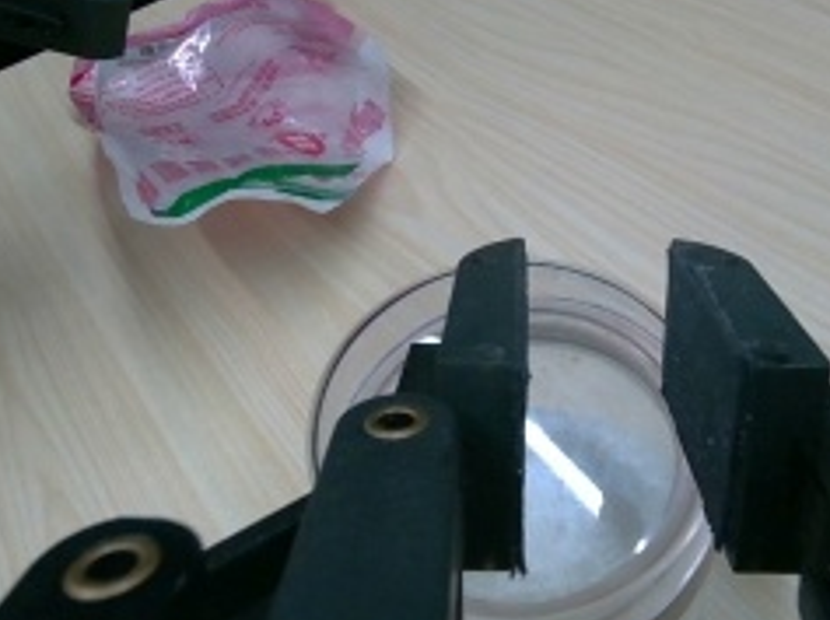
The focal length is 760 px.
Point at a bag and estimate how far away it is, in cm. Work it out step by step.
Location: (243, 106)
Opposite edges: (116, 177), (379, 52)
Size in the image = √((379 - 116)² + (177 - 52)²) = 291 px
Physical size ≈ 13.7 cm
Distance = focal length · physical size / size in the image = 760 · 13.7 / 291 = 35.8 cm
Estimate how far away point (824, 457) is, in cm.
7.2
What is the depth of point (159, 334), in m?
0.30
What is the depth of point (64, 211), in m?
0.36
